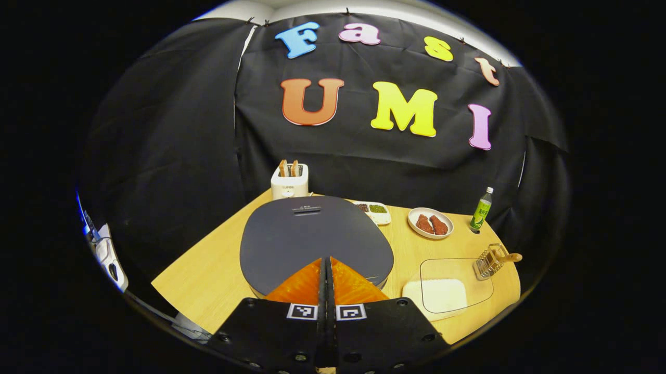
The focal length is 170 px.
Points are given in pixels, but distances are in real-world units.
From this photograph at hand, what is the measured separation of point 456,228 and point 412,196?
0.32 metres

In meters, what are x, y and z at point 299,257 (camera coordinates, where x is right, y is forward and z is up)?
(-0.034, 0.158, -0.083)

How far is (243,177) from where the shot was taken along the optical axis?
0.86 meters

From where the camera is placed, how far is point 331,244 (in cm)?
18.1

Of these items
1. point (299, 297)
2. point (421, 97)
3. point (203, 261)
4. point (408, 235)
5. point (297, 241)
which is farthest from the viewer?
point (421, 97)

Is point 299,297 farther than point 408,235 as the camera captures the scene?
No

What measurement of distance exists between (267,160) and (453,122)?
0.98 meters

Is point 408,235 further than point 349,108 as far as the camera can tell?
No

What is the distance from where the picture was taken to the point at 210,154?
65.3cm

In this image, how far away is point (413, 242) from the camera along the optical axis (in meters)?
0.45

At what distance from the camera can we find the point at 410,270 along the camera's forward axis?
1.116 feet

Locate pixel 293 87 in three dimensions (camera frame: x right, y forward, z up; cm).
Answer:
(-18.5, 65.0, 55.2)

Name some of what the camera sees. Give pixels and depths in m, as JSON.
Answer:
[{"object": "table", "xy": [208, 275], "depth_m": 0.258}]

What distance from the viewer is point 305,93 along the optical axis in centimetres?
66.0

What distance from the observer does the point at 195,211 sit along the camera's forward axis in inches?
25.10

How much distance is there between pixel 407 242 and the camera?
453 millimetres

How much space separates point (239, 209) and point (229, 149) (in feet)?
1.34

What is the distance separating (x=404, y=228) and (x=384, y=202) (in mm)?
309
